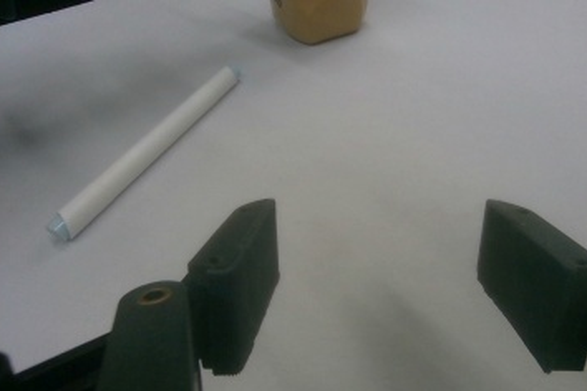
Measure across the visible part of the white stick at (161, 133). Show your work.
Real size ≈ 13.7 cm
Endpoints: (55, 234), (230, 69)
Size in the image = √((230 - 55)² + (234 - 69)²) = 241 px
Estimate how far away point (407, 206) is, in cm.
16.7
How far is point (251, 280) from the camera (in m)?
0.075
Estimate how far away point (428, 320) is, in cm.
13.2
